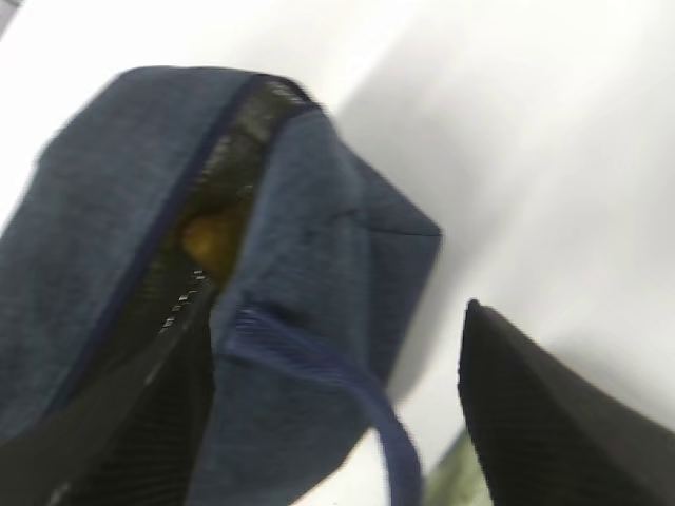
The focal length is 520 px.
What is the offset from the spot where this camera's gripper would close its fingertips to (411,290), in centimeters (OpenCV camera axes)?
(4.0, 0.5, 15.5)

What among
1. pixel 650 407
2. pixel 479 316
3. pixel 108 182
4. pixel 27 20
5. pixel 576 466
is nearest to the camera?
pixel 576 466

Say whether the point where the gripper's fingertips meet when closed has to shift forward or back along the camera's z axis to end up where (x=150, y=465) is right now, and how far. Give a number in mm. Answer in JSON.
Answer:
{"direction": "back", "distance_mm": 37}

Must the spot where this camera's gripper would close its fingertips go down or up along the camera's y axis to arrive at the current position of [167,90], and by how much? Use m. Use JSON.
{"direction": "up", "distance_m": 0.077}

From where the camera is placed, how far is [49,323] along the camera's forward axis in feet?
0.614

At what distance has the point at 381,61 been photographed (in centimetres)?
36.1

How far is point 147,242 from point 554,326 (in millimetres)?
219

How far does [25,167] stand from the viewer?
513mm

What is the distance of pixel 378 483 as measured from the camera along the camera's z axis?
0.309 meters

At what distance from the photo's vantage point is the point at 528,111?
31.2 centimetres

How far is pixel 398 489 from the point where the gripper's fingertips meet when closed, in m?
0.092

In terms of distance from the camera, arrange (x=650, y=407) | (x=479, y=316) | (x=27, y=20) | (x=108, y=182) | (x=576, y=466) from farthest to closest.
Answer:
(x=27, y=20)
(x=650, y=407)
(x=108, y=182)
(x=479, y=316)
(x=576, y=466)

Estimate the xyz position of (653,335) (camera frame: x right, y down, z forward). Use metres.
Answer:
(0.161, 0.052, 0.267)

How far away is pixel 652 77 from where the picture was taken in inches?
11.27

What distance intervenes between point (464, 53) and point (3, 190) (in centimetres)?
46.2

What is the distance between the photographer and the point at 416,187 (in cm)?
33.5

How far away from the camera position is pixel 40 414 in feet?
0.617

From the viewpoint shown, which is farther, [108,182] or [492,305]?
[492,305]

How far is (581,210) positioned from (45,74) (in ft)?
1.676

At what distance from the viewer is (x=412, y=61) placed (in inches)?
13.82

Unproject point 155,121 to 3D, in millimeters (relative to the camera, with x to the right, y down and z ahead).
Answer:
(-64, -39, 181)

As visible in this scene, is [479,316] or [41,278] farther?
[41,278]

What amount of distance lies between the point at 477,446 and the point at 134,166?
0.459 ft

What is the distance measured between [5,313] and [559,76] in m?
0.302

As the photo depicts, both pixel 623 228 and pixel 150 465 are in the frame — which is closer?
pixel 150 465

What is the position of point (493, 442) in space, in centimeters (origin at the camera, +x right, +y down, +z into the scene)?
(3.0, 4.1, 10.1)

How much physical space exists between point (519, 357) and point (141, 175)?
139mm
